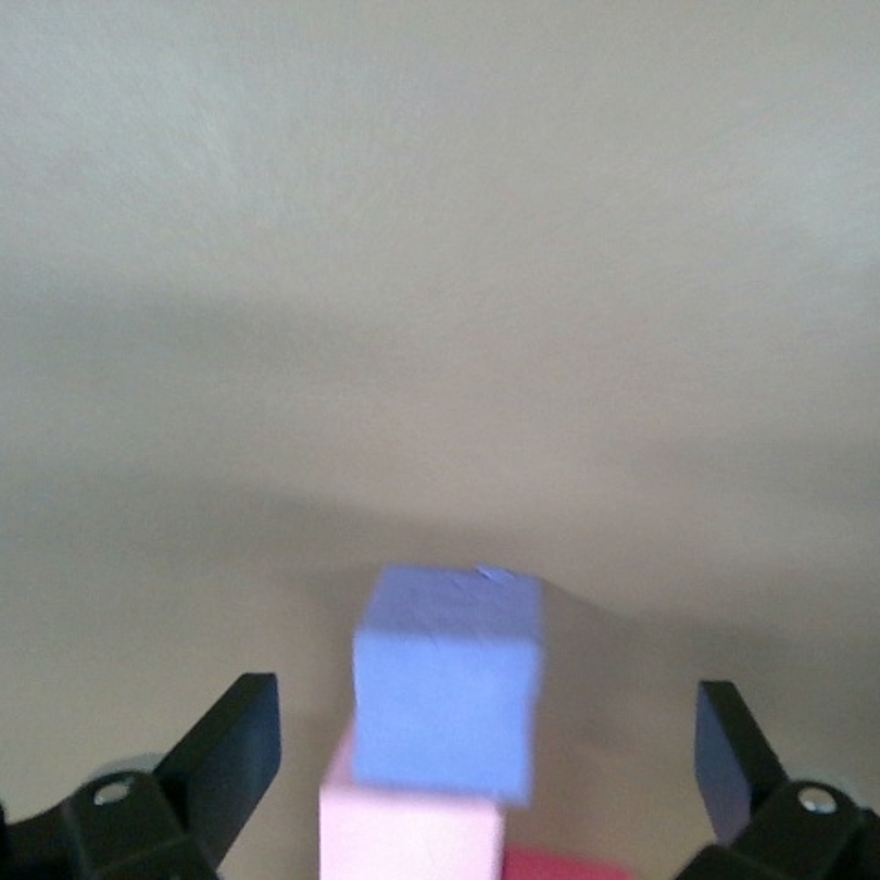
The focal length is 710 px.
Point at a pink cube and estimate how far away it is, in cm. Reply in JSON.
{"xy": [411, 836], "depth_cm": 25.6}
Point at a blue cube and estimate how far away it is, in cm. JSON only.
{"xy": [448, 681], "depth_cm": 24.2}
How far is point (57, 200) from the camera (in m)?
0.263
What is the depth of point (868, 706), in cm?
30.8
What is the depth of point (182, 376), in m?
0.277
